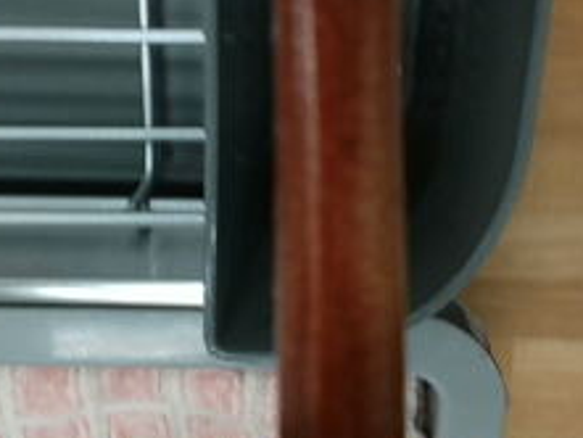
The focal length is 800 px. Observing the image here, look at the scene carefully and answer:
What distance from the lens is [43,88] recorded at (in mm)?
255

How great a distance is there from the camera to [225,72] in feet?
0.45

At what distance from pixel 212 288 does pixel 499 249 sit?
0.612 ft

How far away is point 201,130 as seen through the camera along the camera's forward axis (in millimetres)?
244

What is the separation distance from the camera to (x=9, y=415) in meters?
0.22

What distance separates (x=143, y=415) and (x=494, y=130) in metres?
0.13

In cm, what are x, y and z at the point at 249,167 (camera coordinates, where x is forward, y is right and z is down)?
(15.9, -0.8, -1.0)

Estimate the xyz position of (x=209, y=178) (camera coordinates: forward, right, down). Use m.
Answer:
(0.140, -0.014, -0.007)

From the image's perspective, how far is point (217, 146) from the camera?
0.454 feet

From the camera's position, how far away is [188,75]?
0.25 metres

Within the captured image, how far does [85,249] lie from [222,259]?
6.7cm

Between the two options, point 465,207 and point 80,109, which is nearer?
point 465,207

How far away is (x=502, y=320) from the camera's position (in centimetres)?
31.8

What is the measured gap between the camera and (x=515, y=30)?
0.14 m

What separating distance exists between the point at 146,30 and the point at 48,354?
99 mm

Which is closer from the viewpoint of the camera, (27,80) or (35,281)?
(35,281)

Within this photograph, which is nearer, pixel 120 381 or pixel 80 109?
pixel 120 381

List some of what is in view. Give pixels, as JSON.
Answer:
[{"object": "reddish-brown wooden spoon", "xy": [336, 183]}]
